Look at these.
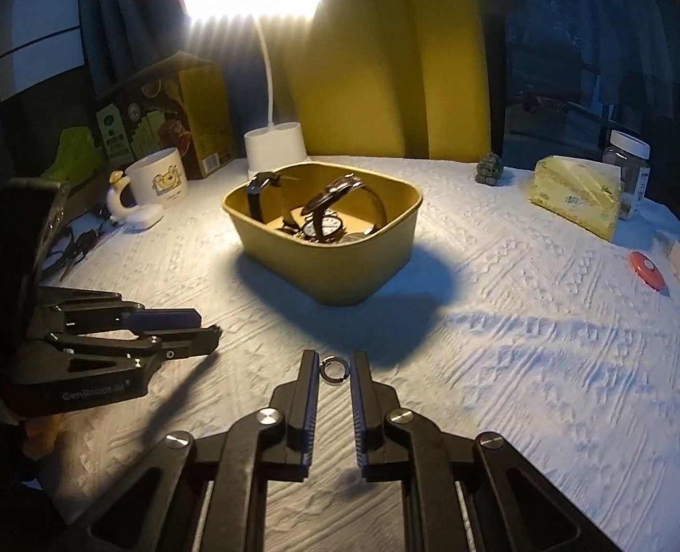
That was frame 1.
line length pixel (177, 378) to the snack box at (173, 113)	46.3 centimeters
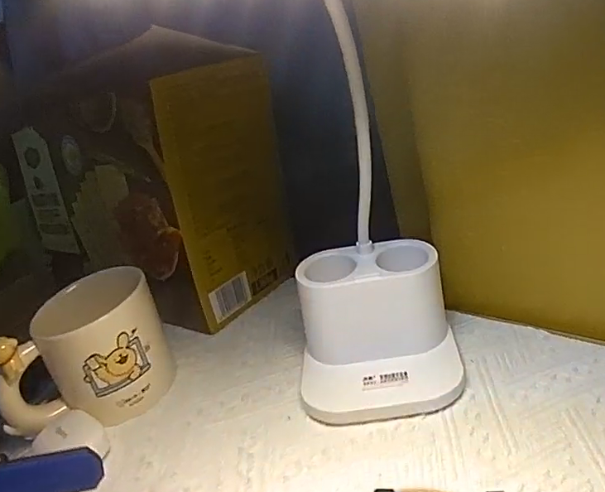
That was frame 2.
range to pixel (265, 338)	39.9 centimeters
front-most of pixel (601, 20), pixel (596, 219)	pixel (601, 20)
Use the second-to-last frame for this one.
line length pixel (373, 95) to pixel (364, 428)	46.6 centimeters
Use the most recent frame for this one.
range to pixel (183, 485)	26.8 centimeters
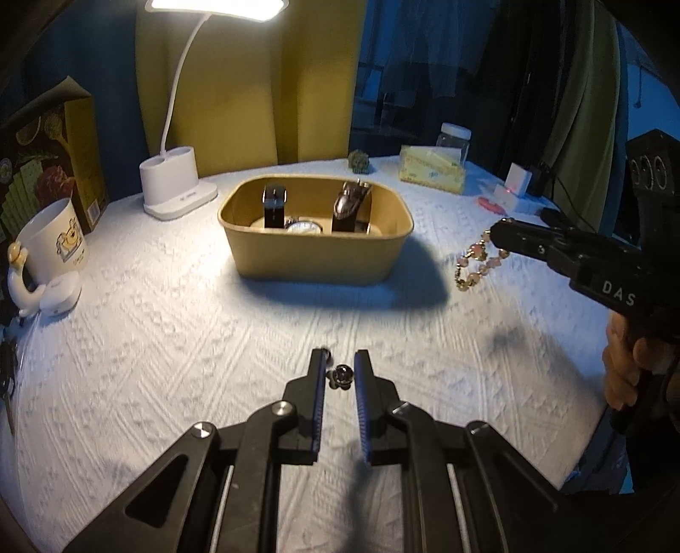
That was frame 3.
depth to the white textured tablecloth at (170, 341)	16.7 centimeters
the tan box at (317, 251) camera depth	19.5 centimeters
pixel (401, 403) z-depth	8.1 centimeters
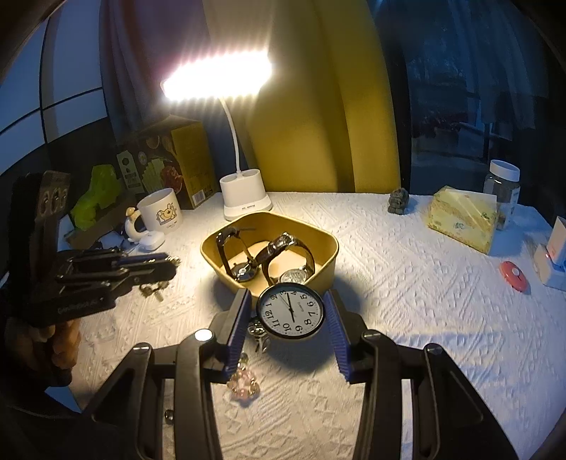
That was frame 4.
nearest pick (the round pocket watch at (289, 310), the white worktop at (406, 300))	the round pocket watch
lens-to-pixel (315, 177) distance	47.5 centimeters
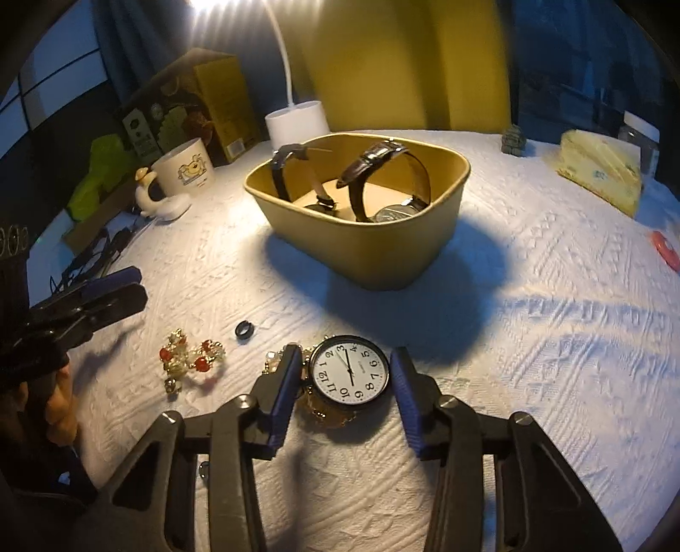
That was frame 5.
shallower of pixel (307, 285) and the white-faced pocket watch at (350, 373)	the white-faced pocket watch at (350, 373)
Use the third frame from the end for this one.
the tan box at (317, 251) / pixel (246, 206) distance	11.7 centimeters
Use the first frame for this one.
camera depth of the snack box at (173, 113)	40.3 centimeters
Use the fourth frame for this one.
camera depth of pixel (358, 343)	7.3 centimeters
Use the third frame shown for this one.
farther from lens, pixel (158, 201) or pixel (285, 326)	pixel (158, 201)
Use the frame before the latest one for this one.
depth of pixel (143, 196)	56.3 centimeters
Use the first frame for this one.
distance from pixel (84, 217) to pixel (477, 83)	69.0 centimeters
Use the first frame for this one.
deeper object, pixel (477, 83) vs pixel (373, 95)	pixel (373, 95)
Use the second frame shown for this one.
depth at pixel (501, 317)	35.6 centimeters
